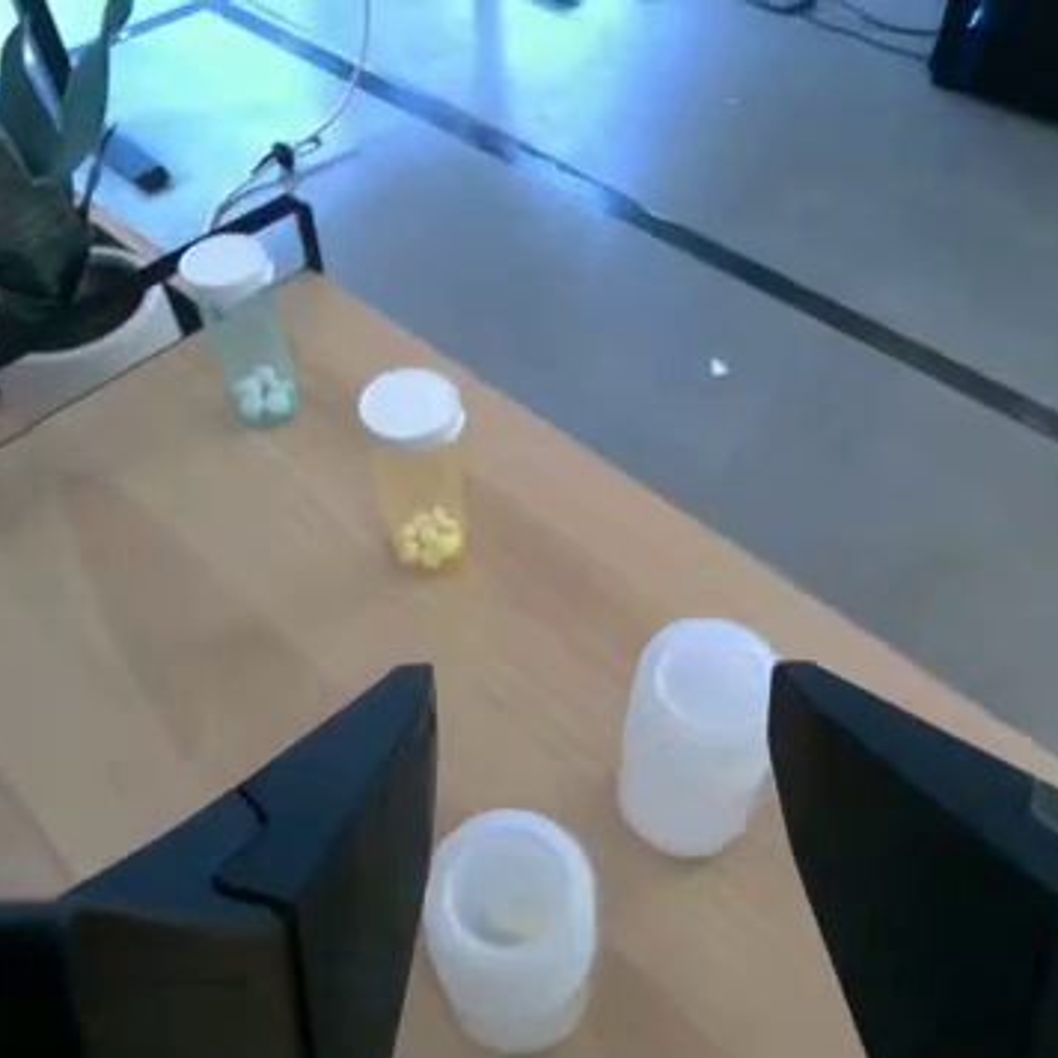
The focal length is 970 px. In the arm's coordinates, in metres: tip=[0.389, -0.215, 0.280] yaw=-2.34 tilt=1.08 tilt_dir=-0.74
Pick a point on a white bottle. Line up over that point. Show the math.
White bottle: pixel (696, 762)
Where the gripper would land: (606, 996)
Error right in the image ~ 0.020 m
Error up in the image ~ 0.039 m
Image right, in the arm's axes = (cos(yaw), sin(yaw)) = (cos(-2.34), sin(-2.34)) = (-0.696, -0.718)
Image up, in the arm's axes = (-sin(yaw), cos(yaw)) = (0.718, -0.696)
Move = error right * image right + error up * image up = 0.020 * (-0.696, -0.718) + 0.039 * (0.718, -0.696) = (0.014, -0.042) m
New position = tip + move = (0.389, -0.215) + (0.014, -0.042) = (0.403, -0.257) m
Distance to move = sqrt(0.014**2 + (-0.042)**2) = 0.044 m
Lined up to begin with (within 0.02 m)? 0.044 >= 0.02, so no
